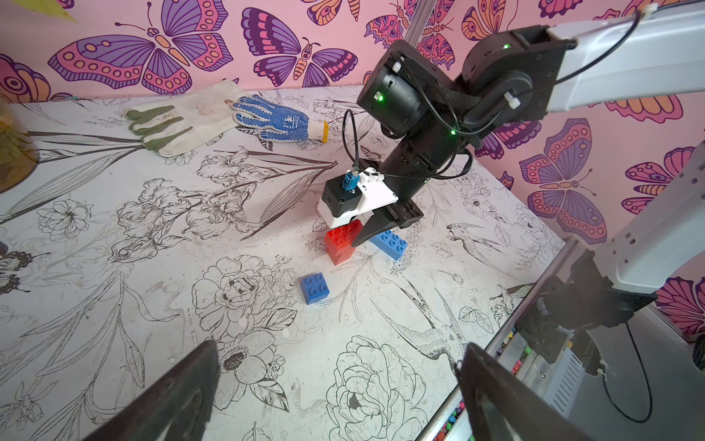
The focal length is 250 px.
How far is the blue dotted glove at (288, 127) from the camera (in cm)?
55.0
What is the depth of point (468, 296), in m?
0.448
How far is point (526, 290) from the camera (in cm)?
49.7
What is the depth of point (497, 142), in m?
0.725
